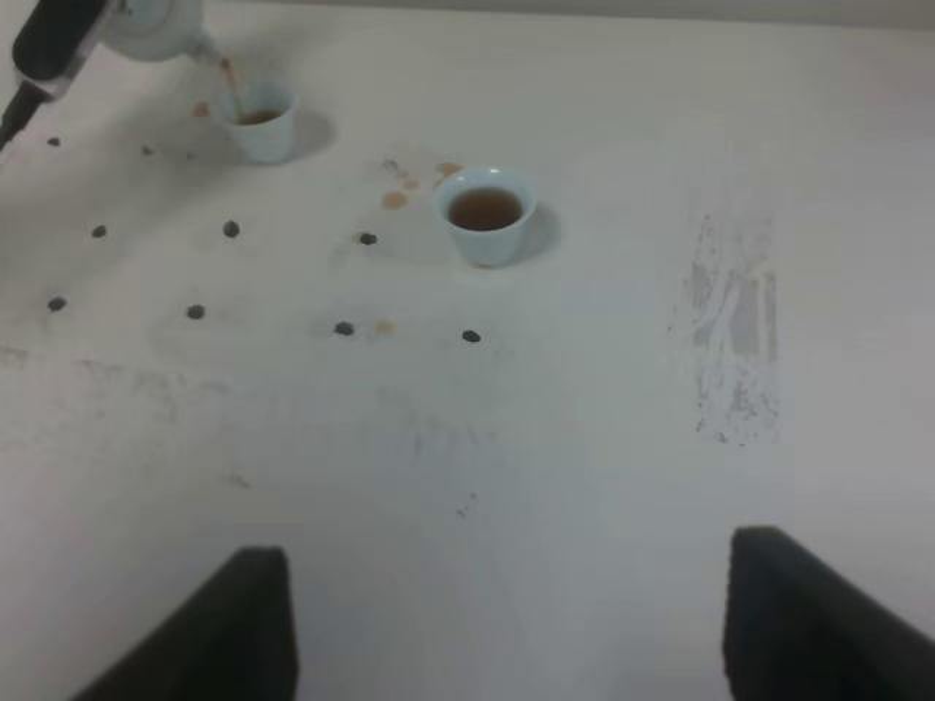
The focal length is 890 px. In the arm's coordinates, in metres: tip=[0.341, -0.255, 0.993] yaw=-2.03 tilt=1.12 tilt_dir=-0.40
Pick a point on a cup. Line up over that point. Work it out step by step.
Cup: at (488, 249)
Where the gripper would land: below the image
Gap right in the image ≈ -0.009 m
Gap up in the image ≈ 0.321 m
Image right, in the arm's axes = (cos(yaw), sin(yaw)) = (cos(-2.03), sin(-2.03)) = (-0.443, -0.896)
Image up, in the arm's axes = (-sin(yaw), cos(yaw)) = (0.896, -0.443)
Move = gap right × image right + gap up × image up = -0.009 × (-0.443, -0.896) + 0.321 × (0.896, -0.443) = (0.292, -0.134) m
New position = tip + move = (0.341, -0.255) + (0.292, -0.134) = (0.633, -0.389) m
Distance to move = √(0.292² + (-0.134)²) = 0.321 m
Lined up before moving (within 0.02 m)? 0.321 ≥ 0.02, so no
